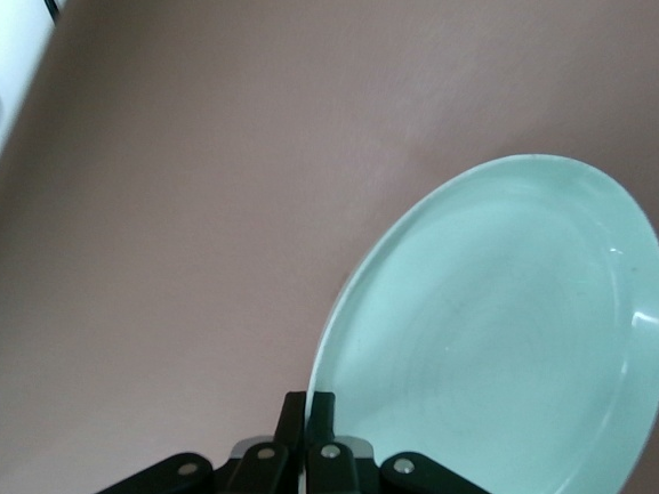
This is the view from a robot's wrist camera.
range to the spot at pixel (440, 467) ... 109 millimetres
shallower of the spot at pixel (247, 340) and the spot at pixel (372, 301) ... the spot at pixel (372, 301)
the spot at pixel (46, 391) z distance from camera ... 364 millimetres
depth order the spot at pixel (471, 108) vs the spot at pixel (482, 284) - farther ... the spot at pixel (471, 108)
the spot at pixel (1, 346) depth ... 367 millimetres
